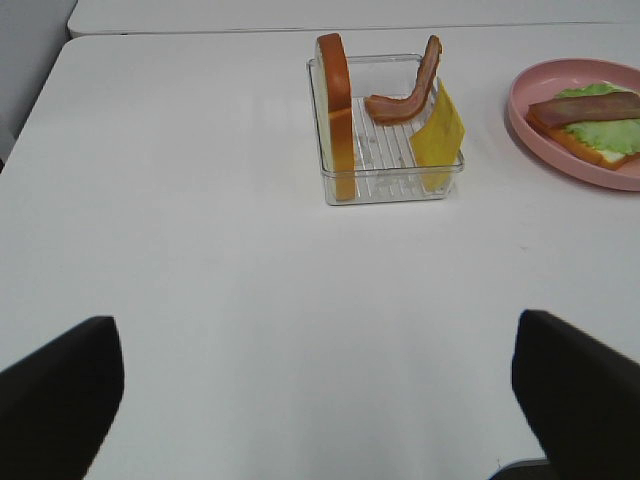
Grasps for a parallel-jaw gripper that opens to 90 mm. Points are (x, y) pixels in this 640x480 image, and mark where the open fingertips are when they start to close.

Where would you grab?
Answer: [[307, 70], [351, 69]]

